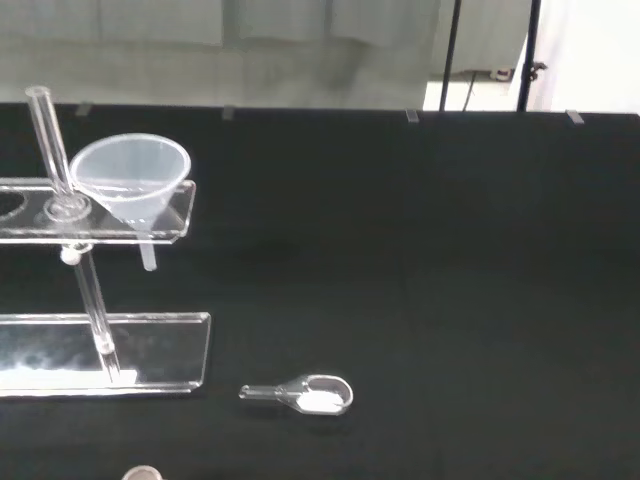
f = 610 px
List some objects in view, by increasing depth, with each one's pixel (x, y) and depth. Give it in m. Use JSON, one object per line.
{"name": "small round white object", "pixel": [71, 256], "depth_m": 0.503}
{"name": "clear plastic funnel", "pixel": [135, 177], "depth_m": 0.519}
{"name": "clear glass scoop", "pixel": [314, 394], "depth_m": 0.581}
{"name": "clear acrylic funnel stand", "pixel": [96, 351], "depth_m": 0.617}

